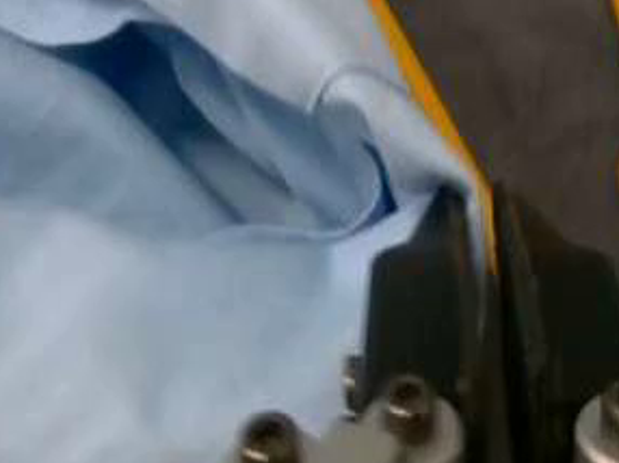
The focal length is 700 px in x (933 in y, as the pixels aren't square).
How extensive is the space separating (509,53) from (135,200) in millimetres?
137

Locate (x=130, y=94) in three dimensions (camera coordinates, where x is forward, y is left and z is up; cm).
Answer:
(19.8, 4.7, 2.7)

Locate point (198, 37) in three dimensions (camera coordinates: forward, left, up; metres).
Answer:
(0.158, 0.023, 0.031)

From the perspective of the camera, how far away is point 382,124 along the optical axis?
13.7cm

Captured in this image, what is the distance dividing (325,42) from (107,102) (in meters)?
0.068

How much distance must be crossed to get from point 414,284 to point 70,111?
0.109 m

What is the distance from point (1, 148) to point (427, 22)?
141 millimetres

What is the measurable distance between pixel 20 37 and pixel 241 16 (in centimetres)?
6.6

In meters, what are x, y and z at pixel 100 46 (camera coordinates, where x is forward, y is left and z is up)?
(0.193, 0.053, 0.036)

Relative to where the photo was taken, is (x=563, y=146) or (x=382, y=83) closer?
(x=382, y=83)

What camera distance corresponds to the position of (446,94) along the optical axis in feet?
0.792

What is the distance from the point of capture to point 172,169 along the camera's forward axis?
0.189 metres

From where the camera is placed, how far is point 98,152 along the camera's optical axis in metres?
0.186

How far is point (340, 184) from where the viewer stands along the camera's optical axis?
16.1 cm

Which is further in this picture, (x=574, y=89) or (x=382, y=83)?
(x=574, y=89)

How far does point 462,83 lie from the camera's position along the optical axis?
24.3 cm

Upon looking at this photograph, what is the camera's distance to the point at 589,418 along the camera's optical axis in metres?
0.087

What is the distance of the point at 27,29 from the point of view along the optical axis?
185 millimetres

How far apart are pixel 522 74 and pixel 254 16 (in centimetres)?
12.7

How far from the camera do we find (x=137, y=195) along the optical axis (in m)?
0.186
